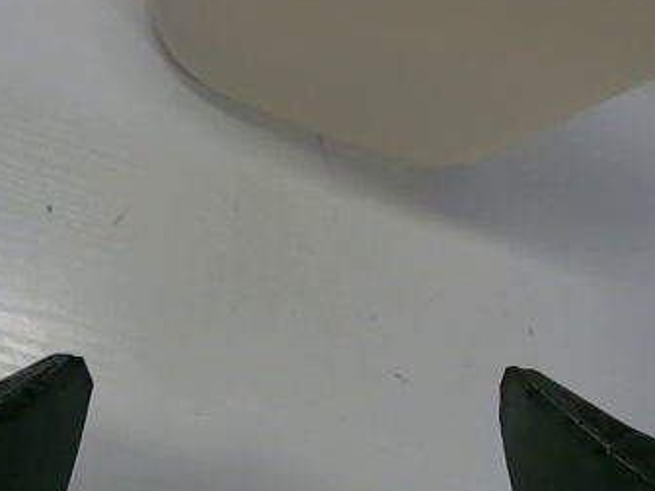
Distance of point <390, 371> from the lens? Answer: From where the picture was taken, point <390, 371> is about 13.7 in away.
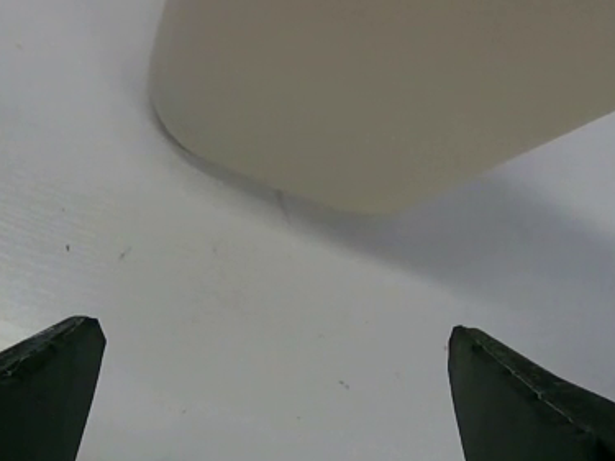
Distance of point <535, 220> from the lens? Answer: From where the picture was taken, point <535, 220> is about 18.5 in away.
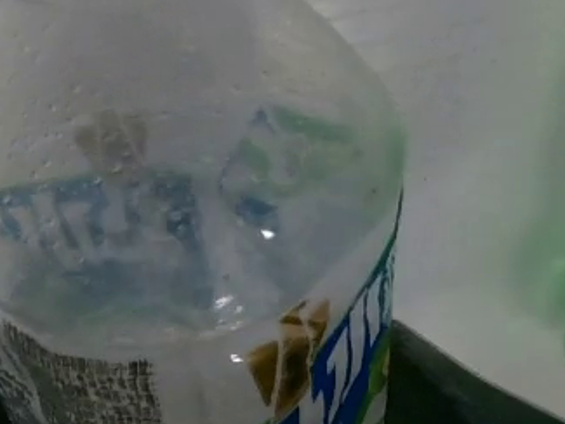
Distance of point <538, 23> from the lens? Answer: From where the picture was taken, point <538, 23> is about 6.2 in away.
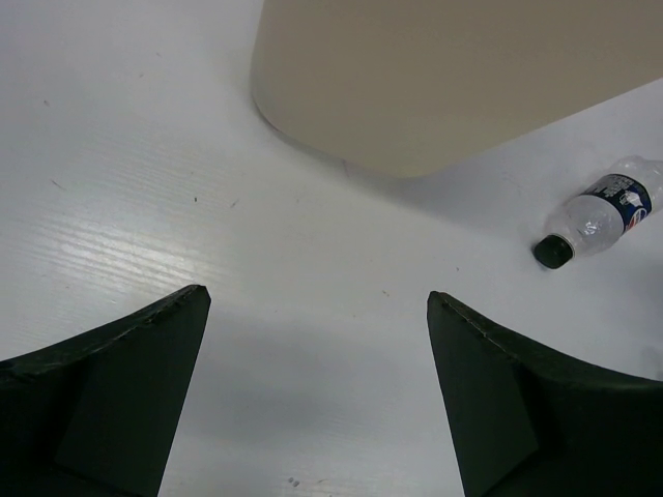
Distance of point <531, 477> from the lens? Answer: From where the picture was taken, point <531, 477> is about 3.0 in away.
